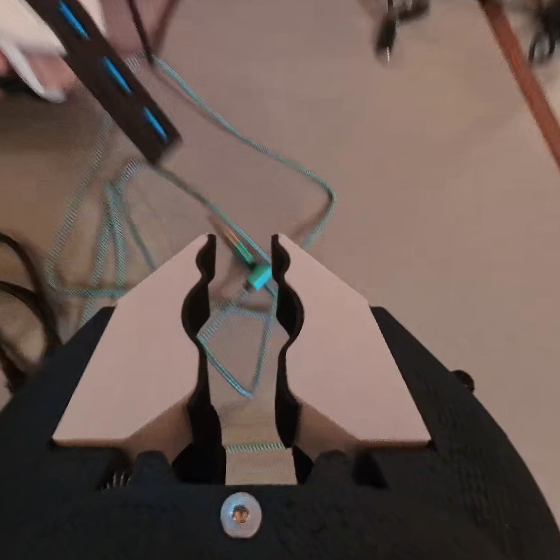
In camera coordinates, the surface at x=311, y=79 has a depth of 29.2 centimetres.
In camera coordinates, the surface at x=99, y=73 has a depth of 11.3 centimetres.
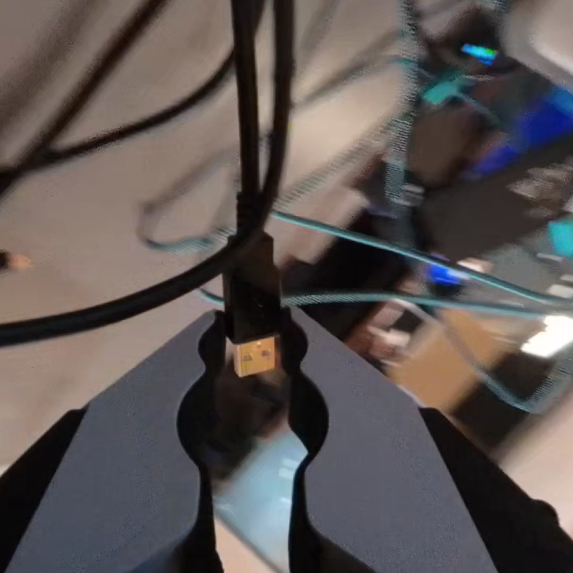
In camera coordinates, the surface at x=120, y=42 has a depth of 15.9 centimetres.
In camera coordinates, the surface at x=164, y=212 has a depth of 25.5 centimetres.
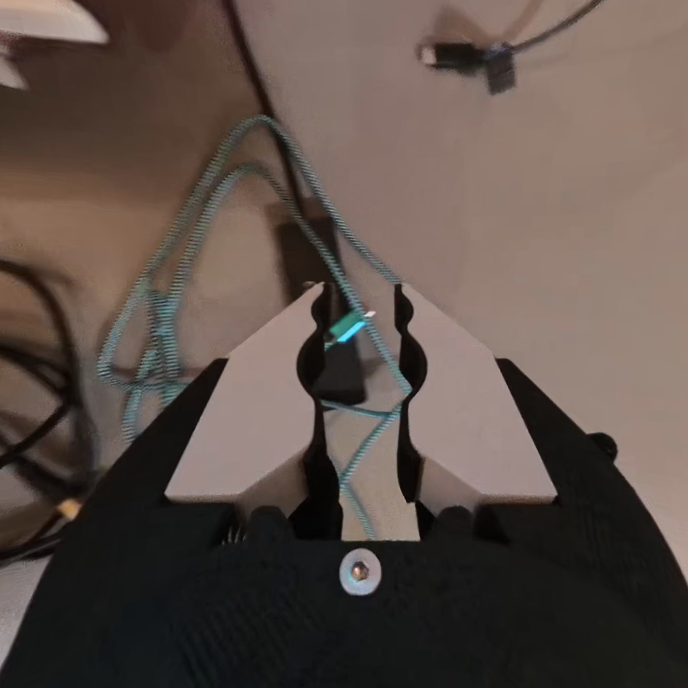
In camera coordinates, the surface at x=472, y=244 has a depth of 21.0 centimetres.
In camera coordinates, the surface at x=265, y=160 has a depth of 19.8 centimetres.
